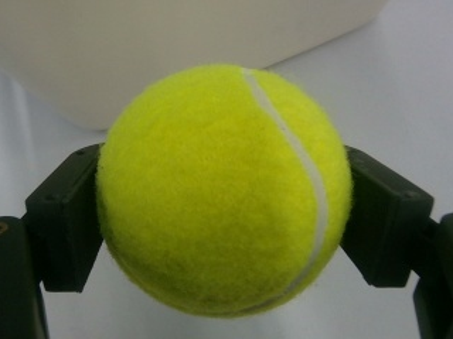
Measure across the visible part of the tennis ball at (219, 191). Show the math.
Physical span ≈ 6.1 cm
Edges: (98, 191), (350, 191)
Apparent span = 350 − 98 = 252 px
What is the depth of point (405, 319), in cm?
17.3
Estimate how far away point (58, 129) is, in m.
0.231
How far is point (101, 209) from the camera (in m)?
0.079
